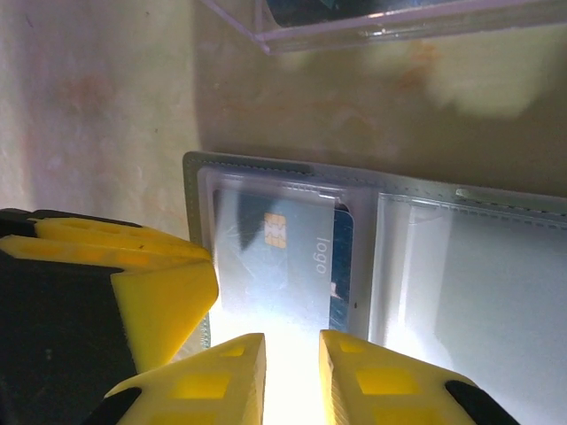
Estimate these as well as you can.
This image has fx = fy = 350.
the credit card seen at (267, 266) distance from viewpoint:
118 mm
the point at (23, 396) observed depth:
86 mm
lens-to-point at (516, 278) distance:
76 mm
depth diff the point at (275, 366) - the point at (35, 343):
45 mm
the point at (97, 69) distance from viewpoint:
176 mm
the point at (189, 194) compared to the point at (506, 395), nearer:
the point at (506, 395)
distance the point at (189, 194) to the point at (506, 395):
130 mm
